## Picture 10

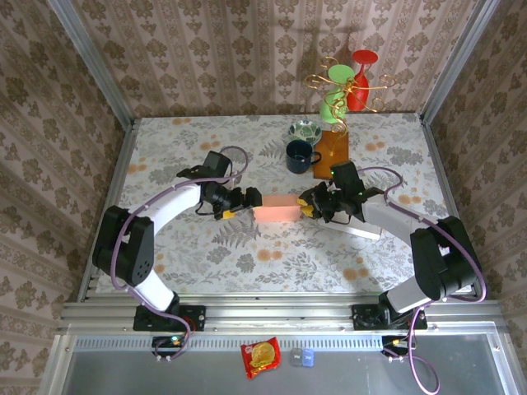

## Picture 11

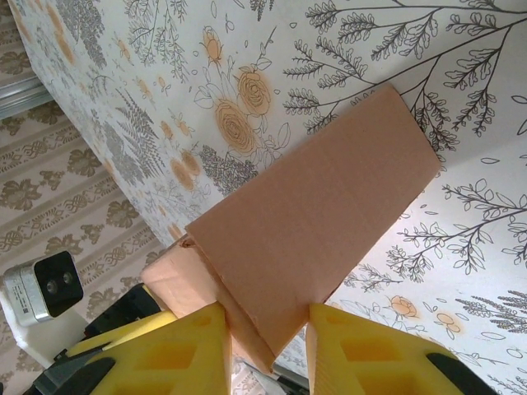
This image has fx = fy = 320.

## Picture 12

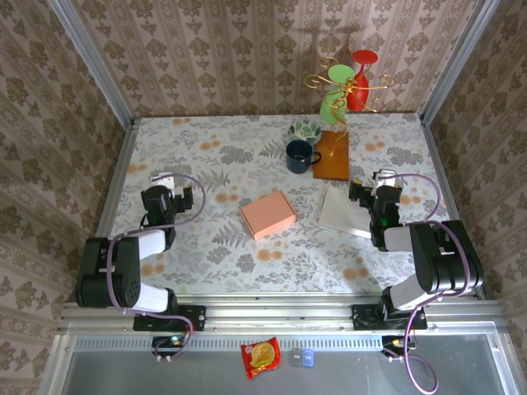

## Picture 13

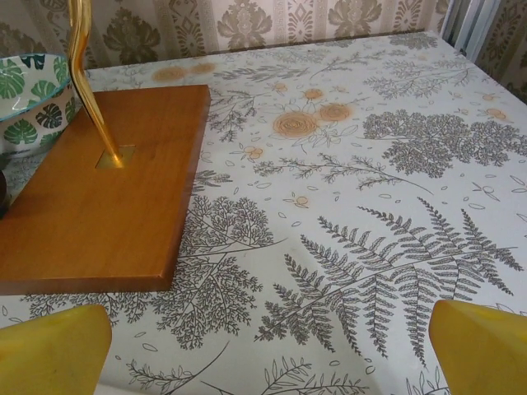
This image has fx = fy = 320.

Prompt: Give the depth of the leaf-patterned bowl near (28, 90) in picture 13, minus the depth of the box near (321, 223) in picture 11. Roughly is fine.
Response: 21 centimeters

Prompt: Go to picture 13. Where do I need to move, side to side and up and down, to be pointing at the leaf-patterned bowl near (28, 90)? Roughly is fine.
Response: left 23 centimeters, up 3 centimeters

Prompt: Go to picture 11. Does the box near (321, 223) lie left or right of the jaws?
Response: right

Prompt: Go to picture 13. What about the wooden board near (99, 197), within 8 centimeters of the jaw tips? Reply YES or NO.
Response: NO

